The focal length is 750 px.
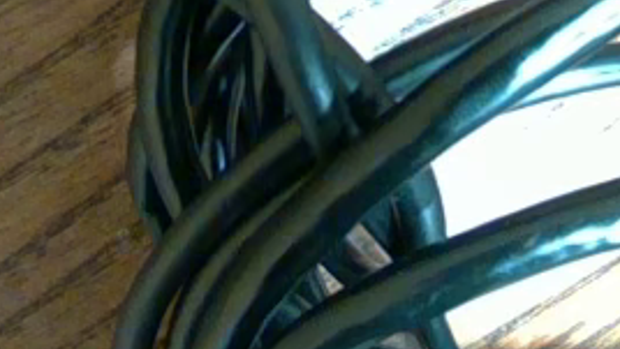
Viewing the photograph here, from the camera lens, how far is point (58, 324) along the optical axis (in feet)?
0.293

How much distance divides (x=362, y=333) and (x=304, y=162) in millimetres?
16

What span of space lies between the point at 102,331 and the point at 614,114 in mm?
73

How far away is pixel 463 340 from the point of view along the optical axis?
107 mm

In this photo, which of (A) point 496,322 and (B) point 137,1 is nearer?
(B) point 137,1

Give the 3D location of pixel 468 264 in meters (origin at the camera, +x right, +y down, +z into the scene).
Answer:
(0.013, 0.007, 0.060)

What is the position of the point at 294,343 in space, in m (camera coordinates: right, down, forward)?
(-0.001, 0.015, 0.066)

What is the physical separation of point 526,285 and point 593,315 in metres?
0.014

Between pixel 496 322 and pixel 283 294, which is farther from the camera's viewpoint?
pixel 496 322

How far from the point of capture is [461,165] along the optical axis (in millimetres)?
98

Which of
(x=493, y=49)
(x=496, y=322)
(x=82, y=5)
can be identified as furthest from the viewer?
(x=496, y=322)

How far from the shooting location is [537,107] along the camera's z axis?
9.9 centimetres

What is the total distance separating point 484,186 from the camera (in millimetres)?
100

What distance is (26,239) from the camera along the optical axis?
0.280 ft

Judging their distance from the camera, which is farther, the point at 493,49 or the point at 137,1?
the point at 137,1

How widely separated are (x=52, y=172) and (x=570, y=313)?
0.247 ft

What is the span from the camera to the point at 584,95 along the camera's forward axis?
10.0 centimetres

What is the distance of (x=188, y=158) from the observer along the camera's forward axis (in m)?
0.077

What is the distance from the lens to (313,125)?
2.49 inches

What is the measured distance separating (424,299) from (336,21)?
0.039 metres

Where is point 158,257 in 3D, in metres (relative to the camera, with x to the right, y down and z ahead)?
(-0.014, 0.008, 0.075)

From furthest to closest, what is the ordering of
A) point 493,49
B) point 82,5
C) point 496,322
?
point 496,322
point 82,5
point 493,49
